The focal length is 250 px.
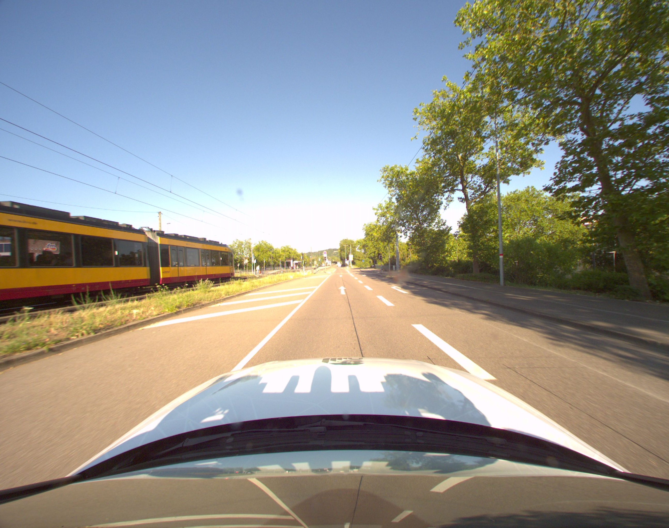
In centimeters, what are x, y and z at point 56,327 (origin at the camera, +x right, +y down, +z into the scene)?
(-626, 142, 553)

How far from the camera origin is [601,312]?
255 inches

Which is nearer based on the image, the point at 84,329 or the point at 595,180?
the point at 84,329

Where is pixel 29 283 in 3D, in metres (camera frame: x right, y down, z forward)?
(-10.83, 0.73, 8.74)

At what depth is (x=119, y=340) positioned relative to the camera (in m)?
5.24

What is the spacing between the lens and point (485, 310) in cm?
785

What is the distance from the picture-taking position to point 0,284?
8.01 m

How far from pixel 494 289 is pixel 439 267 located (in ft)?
43.5

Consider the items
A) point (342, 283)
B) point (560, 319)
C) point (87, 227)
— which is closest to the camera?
point (560, 319)

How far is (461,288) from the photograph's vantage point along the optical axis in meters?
12.9

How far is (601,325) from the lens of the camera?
17.7ft

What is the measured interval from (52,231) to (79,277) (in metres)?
2.00

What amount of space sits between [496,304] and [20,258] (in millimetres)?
18846

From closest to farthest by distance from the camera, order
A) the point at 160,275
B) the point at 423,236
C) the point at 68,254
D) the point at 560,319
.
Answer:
the point at 560,319 → the point at 68,254 → the point at 160,275 → the point at 423,236

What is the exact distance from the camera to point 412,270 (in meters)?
32.9

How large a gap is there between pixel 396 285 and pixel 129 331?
48.1ft

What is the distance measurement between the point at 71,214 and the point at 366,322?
1338 centimetres

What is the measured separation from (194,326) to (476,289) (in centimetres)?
1220

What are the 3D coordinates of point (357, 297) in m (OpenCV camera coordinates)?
(0.81, 1.59, 11.49)

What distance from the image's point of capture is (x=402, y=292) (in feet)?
43.4

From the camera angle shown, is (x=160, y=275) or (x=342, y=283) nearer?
(x=160, y=275)

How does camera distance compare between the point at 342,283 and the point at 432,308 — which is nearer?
the point at 432,308

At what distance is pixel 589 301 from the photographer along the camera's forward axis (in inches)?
313
